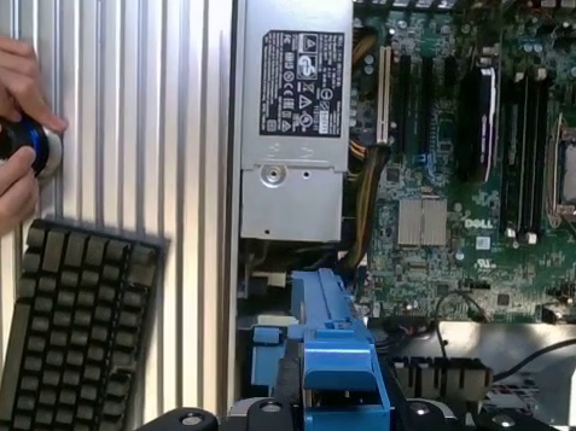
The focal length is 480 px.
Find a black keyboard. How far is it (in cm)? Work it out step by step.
Position in the image: (69, 356)
Opposite edges: (7, 362), (131, 386)
Size in the image = sqrt((131 - 7)^2 + (386 - 362)^2) = 126 px
Actual size ≈ 11.9 cm
Depth = focal length * actual size / size in the image = 480 * 11.9 / 126 = 45.3 cm
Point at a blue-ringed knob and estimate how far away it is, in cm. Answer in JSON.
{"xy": [29, 140], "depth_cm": 42.6}
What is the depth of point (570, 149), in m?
0.440
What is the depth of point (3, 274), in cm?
47.3
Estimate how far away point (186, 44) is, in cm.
46.1
